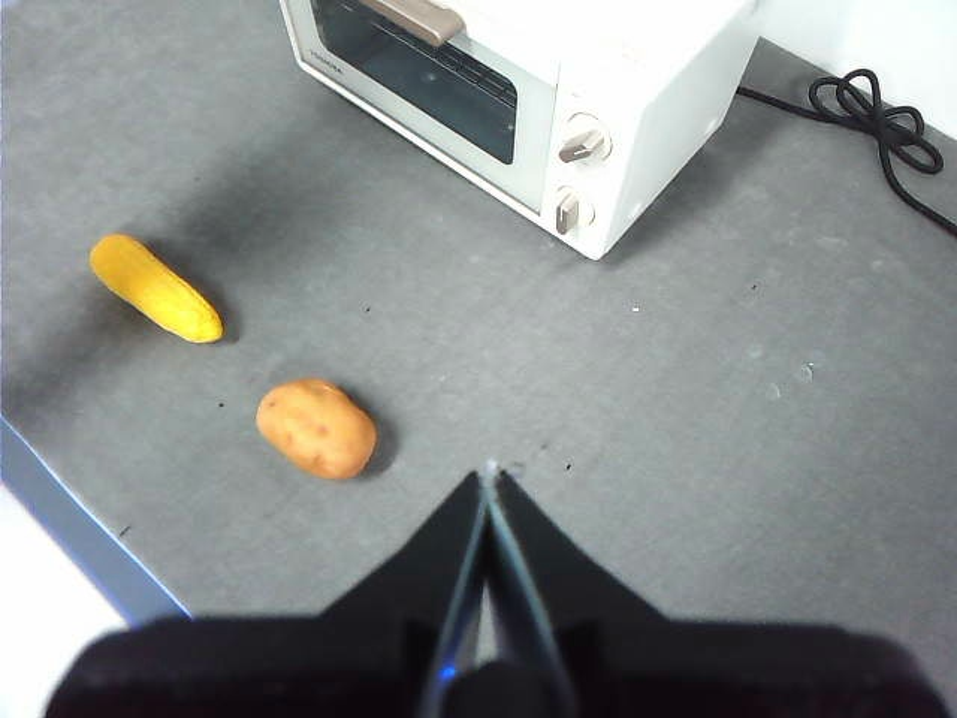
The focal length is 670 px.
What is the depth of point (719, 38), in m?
0.467
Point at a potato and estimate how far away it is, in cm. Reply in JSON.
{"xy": [316, 428], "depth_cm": 47.7}
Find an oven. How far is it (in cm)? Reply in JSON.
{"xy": [598, 90], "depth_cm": 43.9}
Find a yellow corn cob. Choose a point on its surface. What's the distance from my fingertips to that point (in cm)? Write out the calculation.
Where the fingertips would meet: at (490, 487), depth ≈ 13.4 cm
Yellow corn cob: at (154, 289), depth ≈ 54.3 cm
Forward = object depth - fingertip depth = 54.3 - 13.4 = 40.9 cm
Right of the fingertips ≈ -26.9 cm
Down from the fingertips ≈ -8.0 cm
Straight-line distance = sqrt(forward^2 + right^2 + down^2) = sqrt(40.9^2 + (-26.9)^2 + (-8.0)^2) = 49.6 cm
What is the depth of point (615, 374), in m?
0.561
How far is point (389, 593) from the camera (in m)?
0.084
